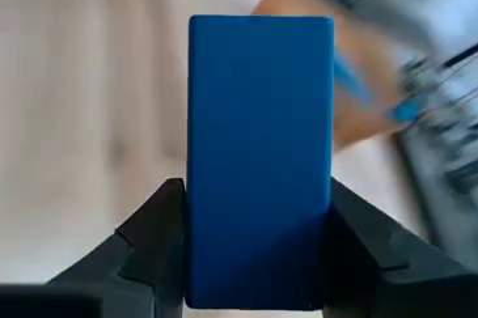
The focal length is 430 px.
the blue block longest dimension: 6.1 centimetres
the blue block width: 2.9 centimetres
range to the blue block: 8.8 centimetres
